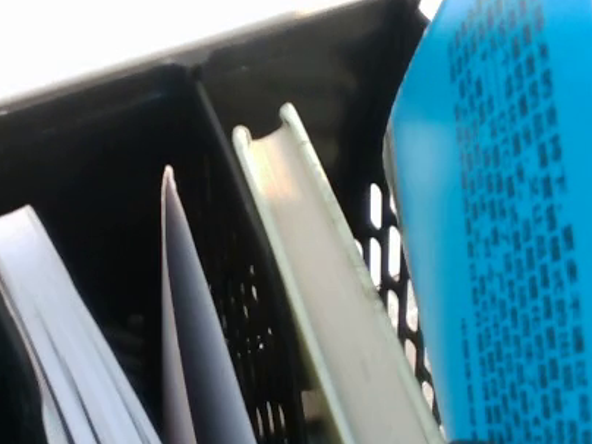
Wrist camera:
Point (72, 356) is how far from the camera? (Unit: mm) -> 202
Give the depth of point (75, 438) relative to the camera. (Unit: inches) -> 7.5
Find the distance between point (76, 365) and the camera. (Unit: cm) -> 20.1
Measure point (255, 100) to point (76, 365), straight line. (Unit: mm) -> 115
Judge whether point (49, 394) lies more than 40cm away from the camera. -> no
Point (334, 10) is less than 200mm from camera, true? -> no
